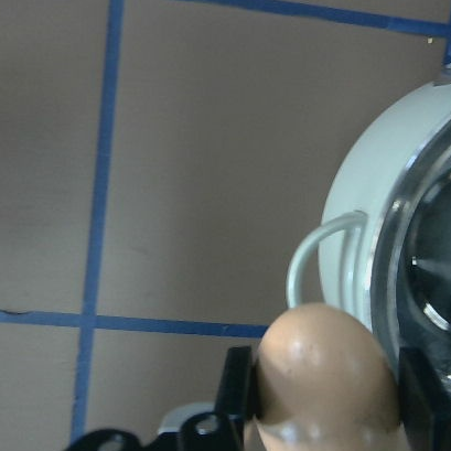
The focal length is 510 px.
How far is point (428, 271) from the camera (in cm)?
36.5
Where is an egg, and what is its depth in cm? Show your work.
Location: (317, 369)
Edges: (257, 380), (394, 380)
Apparent size = 394 - 257 = 137 px
Real size ≈ 4.0 cm
Distance = focal length · real size / apparent size = 510 · 4.0 / 137 = 14.9 cm
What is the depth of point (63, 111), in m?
0.356
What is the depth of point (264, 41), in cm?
36.5
